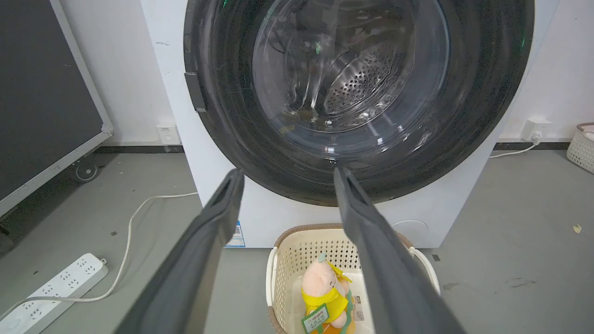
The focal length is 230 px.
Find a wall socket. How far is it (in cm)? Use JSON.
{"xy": [537, 124], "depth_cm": 95.5}
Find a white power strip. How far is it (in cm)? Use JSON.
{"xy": [81, 279], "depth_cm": 56.0}
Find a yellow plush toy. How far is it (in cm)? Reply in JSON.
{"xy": [325, 282], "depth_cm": 41.7}
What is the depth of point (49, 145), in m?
0.739
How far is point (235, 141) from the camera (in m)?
0.395
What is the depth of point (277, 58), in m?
0.379
